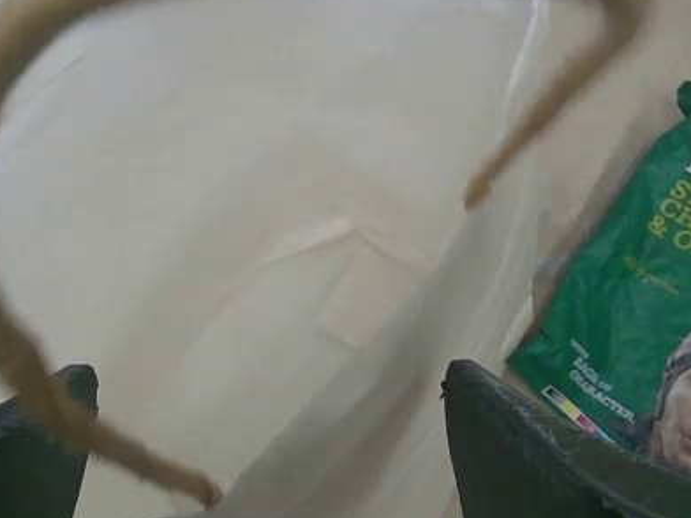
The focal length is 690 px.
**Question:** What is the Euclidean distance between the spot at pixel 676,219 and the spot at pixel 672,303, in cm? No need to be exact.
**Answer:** Approx. 5 cm.

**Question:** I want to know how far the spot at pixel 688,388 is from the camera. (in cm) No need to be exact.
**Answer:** Approx. 42 cm.

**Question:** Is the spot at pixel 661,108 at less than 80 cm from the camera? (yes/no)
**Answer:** Yes.

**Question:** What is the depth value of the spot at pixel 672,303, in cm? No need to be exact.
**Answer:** Approx. 43 cm.

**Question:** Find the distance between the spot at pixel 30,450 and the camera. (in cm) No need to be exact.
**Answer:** Approx. 11 cm.

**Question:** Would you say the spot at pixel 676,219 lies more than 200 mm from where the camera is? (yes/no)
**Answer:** Yes.

